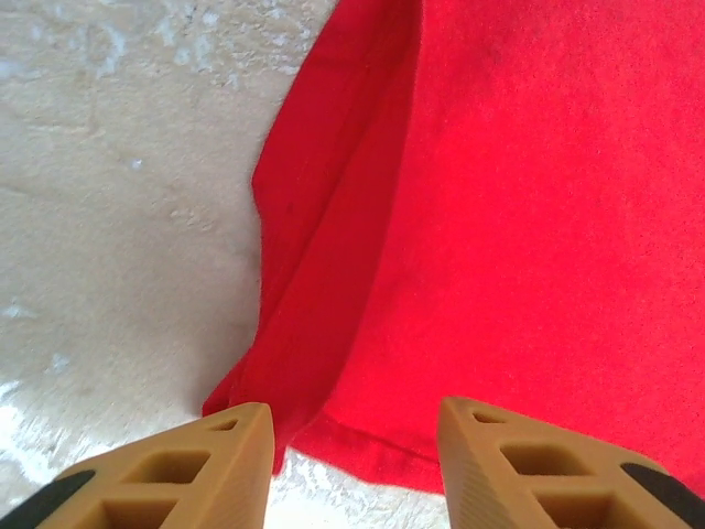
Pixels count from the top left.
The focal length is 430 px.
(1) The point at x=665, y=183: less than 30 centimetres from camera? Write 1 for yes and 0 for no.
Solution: 1
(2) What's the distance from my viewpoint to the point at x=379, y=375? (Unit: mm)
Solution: 138 millimetres
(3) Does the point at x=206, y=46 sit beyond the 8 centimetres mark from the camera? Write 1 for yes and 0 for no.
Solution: 1
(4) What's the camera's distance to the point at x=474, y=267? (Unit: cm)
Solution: 14.9 centimetres
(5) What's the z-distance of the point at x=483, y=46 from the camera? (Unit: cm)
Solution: 14.0 centimetres
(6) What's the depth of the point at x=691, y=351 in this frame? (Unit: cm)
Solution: 20.5 centimetres
